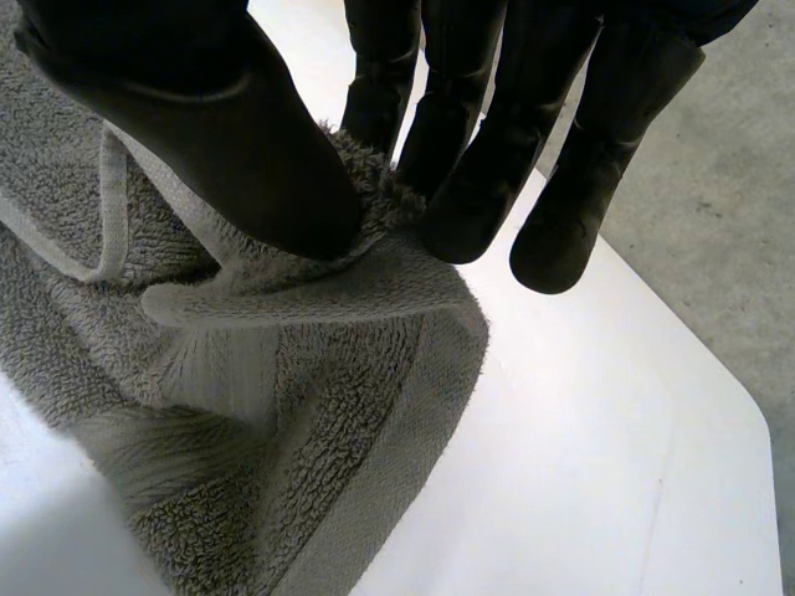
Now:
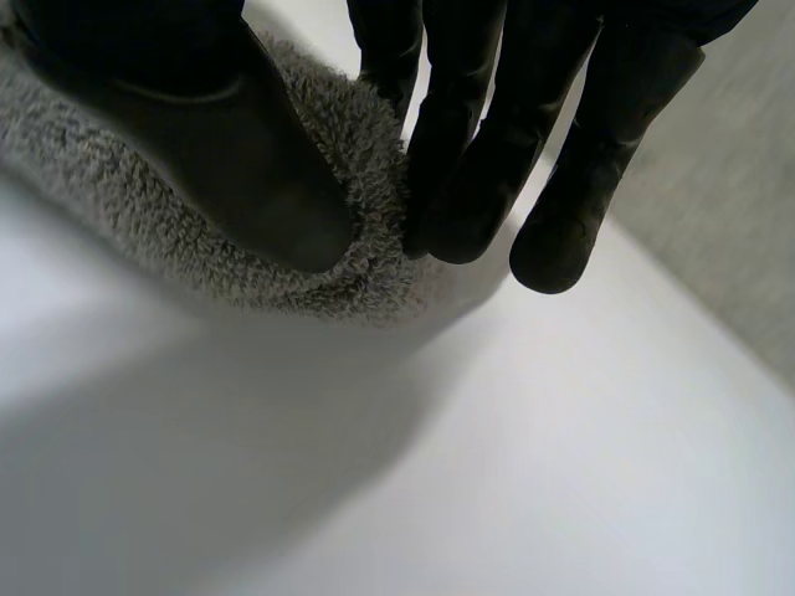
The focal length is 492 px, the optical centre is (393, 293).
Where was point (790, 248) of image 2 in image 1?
[685, 193]
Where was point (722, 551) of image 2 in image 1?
[502, 430]
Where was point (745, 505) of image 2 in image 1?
[552, 402]
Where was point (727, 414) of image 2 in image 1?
[578, 336]
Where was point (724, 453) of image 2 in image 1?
[552, 365]
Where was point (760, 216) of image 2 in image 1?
[661, 162]
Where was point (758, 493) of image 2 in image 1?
[574, 395]
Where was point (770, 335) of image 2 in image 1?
[669, 273]
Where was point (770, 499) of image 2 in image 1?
[586, 401]
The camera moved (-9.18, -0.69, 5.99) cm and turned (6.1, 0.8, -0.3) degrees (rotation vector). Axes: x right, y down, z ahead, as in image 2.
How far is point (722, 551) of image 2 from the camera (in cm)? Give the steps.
In image 1: (502, 430)
Lens distortion: small
Without the rotation = (502, 430) rotated by (-6.1, -0.8, 0.3) degrees = (498, 488)
Disparity in x = 498 - 722 = -224 px
Pixels from centre = 498 - 393 = 105 px
Depth = (focal length * move right - pixels from centre * move ahead) / disparity = (492 * (-9.18) - 105 * 5.99) / (-224) = (-4516.56 - 628.95) / (-224) = -5145.51 / (-224) = 23.0 cm
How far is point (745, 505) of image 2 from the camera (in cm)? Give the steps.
In image 1: (552, 402)
Lens distortion: small
Without the rotation = (552, 402) rotated by (-6.1, -0.8, 0.3) degrees = (548, 459)
Disparity in x = 548 - 745 = -197 px
Pixels from centre = 548 - 393 = 155 px
Depth = (focal length * move right - pixels from centre * move ahead) / disparity = (492 * (-9.18) - 155 * 5.99) / (-197) = (-4516.56 - 928.45) / (-197) = -5445.01 / (-197) = 27.6 cm
